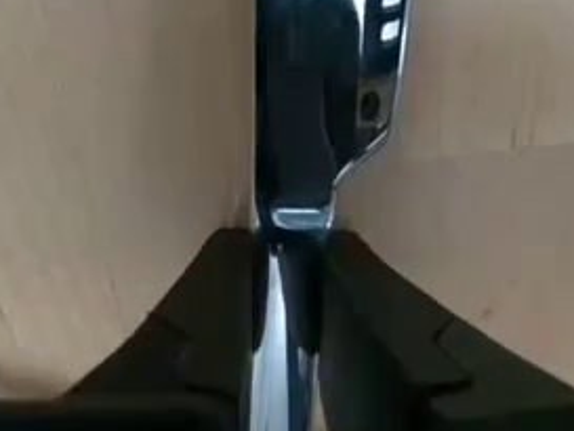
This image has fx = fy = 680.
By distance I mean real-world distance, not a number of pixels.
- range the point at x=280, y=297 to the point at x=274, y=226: 11 mm
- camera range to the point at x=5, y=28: 81 mm
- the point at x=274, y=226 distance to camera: 97 mm
